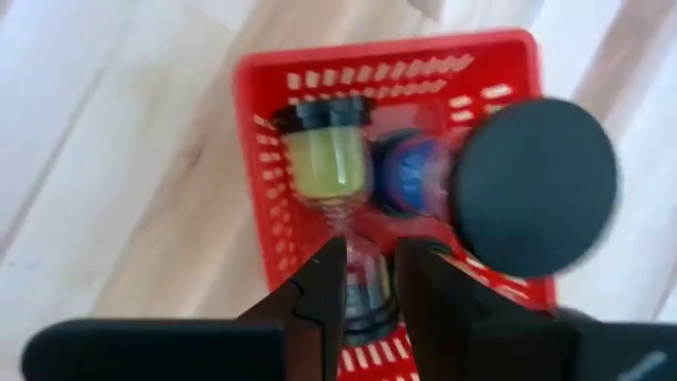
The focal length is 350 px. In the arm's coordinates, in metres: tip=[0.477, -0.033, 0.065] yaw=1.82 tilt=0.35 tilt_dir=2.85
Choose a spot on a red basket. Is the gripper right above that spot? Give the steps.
Red basket: at (264, 127)
Going straight down, the gripper lands at: (333, 217)
Error right in the picture ≈ -0.034 m
Error up in the picture ≈ 0.042 m
Picture right, in the arm's axes = (cos(yaw), sin(yaw)) = (cos(1.82), sin(1.82)) = (-0.247, 0.969)
Picture up, in the arm's axes = (-sin(yaw), cos(yaw)) = (-0.969, -0.247)
Move = error right · picture right + error up · picture up = -0.034 · (-0.247, 0.969) + 0.042 · (-0.969, -0.247) = (-0.032, -0.043) m
New position = tip + move = (0.477, -0.033) + (-0.032, -0.043) = (0.445, -0.076) m
Distance to move = √((-0.032)² + (-0.043)²) = 0.054 m
Lined up (within 0.02 m)? 0.054 ≥ 0.02, so no
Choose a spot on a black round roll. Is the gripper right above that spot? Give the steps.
Black round roll: at (534, 185)
Going straight down, the gripper lands at: (333, 217)
Error right in the picture ≈ 0.027 m
Error up in the picture ≈ 0.022 m
Picture right, in the arm's axes = (cos(yaw), sin(yaw)) = (cos(1.82), sin(1.82)) = (-0.247, 0.969)
Picture up, in the arm's axes = (-sin(yaw), cos(yaw)) = (-0.969, -0.247)
Move = error right · picture right + error up · picture up = 0.027 · (-0.247, 0.969) + 0.022 · (-0.969, -0.247) = (-0.028, 0.021) m
New position = tip + move = (0.477, -0.033) + (-0.028, 0.021) = (0.449, -0.012) m
Distance to move = √((-0.028)² + 0.021²) = 0.035 m
Lined up (within 0.02 m)? 0.035 ≥ 0.02, so no
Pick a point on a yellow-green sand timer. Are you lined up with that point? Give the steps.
Yellow-green sand timer: at (328, 164)
Going straight down, the gripper lands at: (333, 217)
Error right in the picture ≈ -0.010 m
Error up in the picture ≈ 0.027 m
Picture right, in the arm's axes = (cos(yaw), sin(yaw)) = (cos(1.82), sin(1.82)) = (-0.247, 0.969)
Picture up, in the arm's axes = (-sin(yaw), cos(yaw)) = (-0.969, -0.247)
Move = error right · picture right + error up · picture up = -0.010 · (-0.247, 0.969) + 0.027 · (-0.969, -0.247) = (-0.024, -0.016) m
New position = tip + move = (0.477, -0.033) + (-0.024, -0.016) = (0.453, -0.049) m
Distance to move = √((-0.024)² + (-0.016)²) = 0.029 m
Lined up (within 0.02 m)? 0.029 ≥ 0.02, so no
